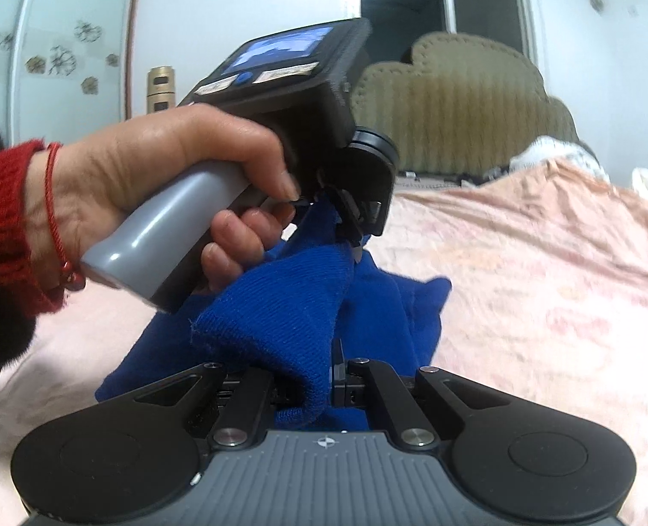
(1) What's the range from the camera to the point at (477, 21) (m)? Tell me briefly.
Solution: The camera sees the point at (477, 21) at a depth of 1.197 m.
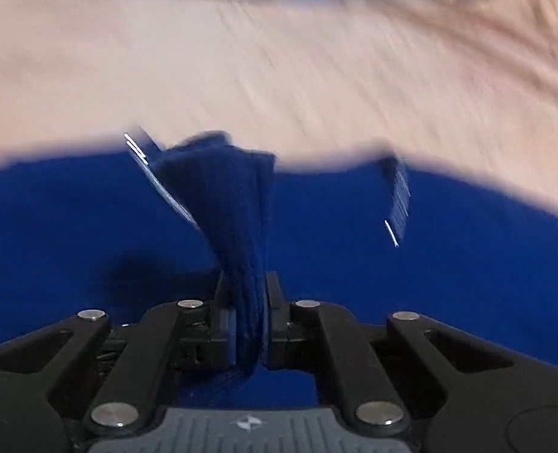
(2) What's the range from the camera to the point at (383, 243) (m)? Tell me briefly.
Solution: The camera sees the point at (383, 243) at a depth of 0.265 m.
